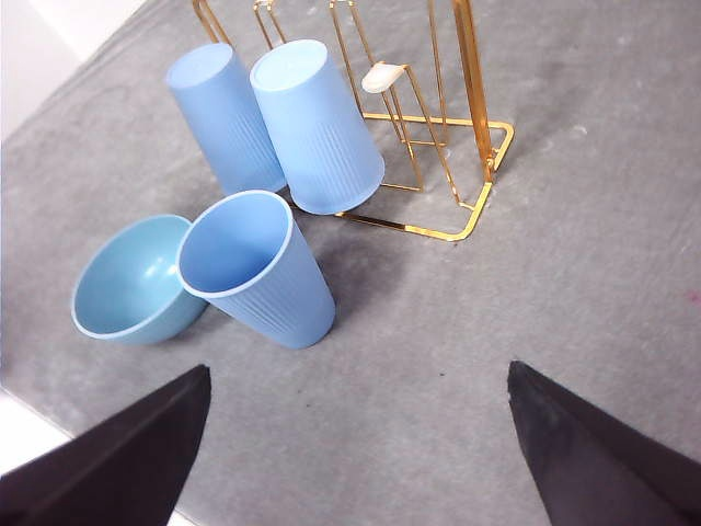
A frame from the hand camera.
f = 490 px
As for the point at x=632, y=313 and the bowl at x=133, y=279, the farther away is the bowl at x=133, y=279.
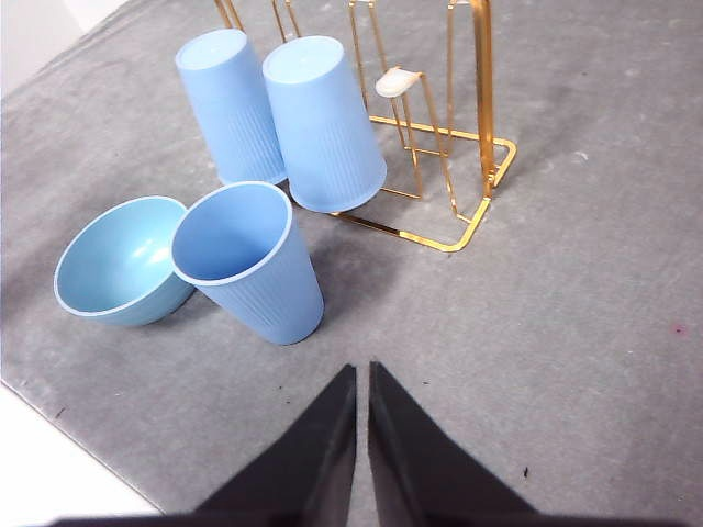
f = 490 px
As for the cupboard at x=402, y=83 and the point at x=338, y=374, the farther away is the cupboard at x=402, y=83.
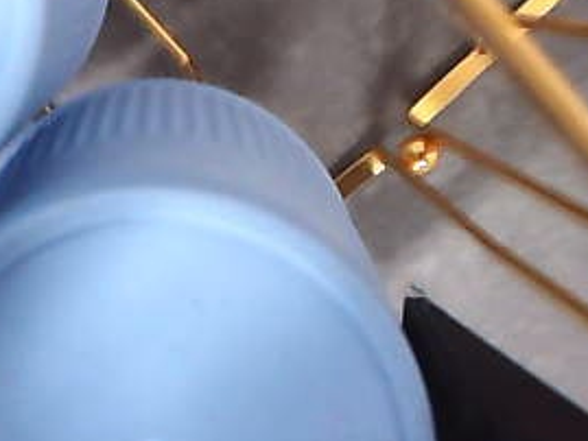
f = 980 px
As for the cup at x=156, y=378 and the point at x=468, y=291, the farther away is the point at x=468, y=291.
